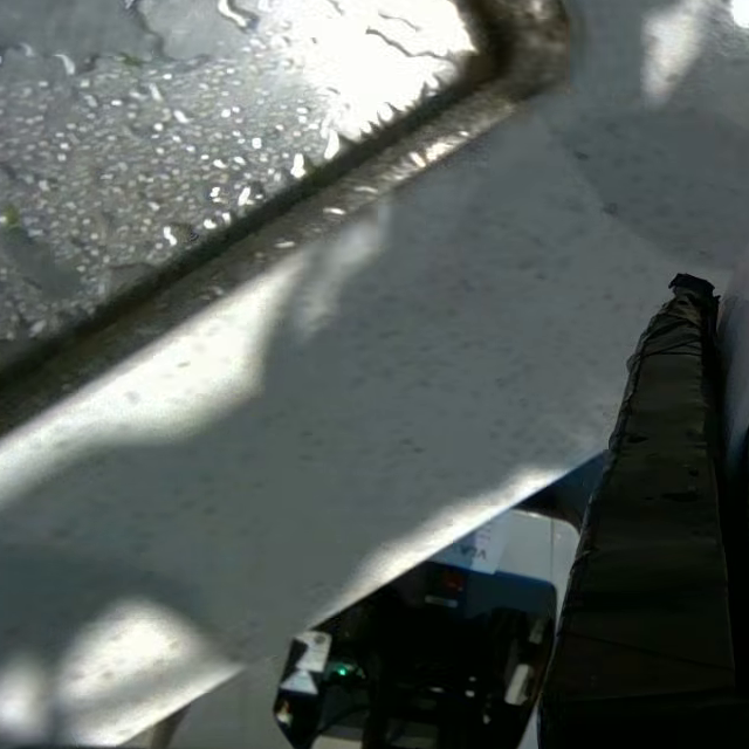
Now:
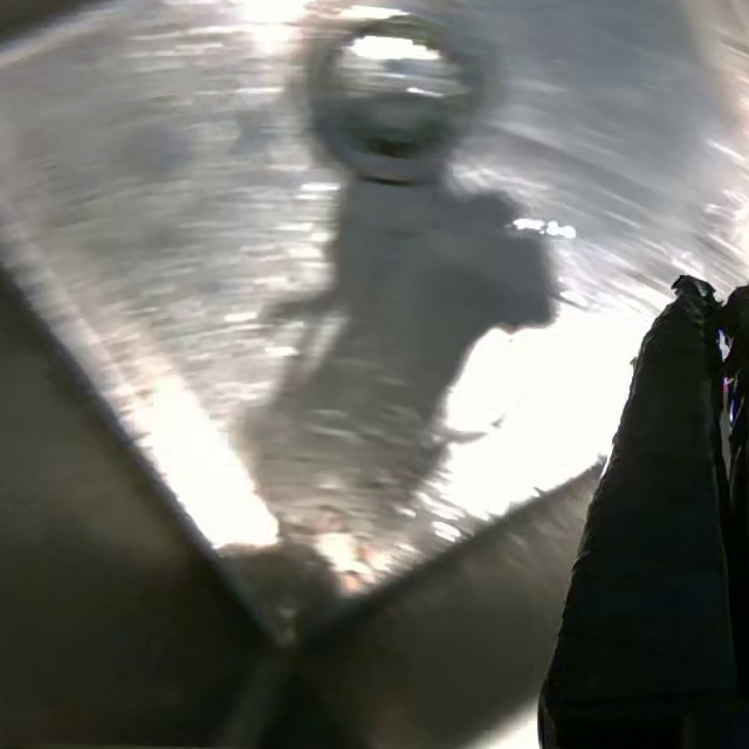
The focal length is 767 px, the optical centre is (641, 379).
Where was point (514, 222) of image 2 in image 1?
out of view
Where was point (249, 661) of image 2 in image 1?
out of view
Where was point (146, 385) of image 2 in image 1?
out of view
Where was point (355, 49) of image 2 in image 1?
out of view
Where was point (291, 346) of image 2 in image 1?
out of view
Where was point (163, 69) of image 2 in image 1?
out of view
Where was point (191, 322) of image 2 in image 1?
out of view
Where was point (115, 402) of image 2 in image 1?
out of view
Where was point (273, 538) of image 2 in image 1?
out of view
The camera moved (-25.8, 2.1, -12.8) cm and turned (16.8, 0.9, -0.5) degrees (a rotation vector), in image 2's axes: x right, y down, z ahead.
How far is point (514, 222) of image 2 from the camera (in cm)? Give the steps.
Match in image 1: out of view, so can't triangulate
Estimated depth ≈ 49.9 cm
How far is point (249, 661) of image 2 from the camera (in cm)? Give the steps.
Match in image 1: out of view, so can't triangulate
Estimated depth ≈ 47.2 cm
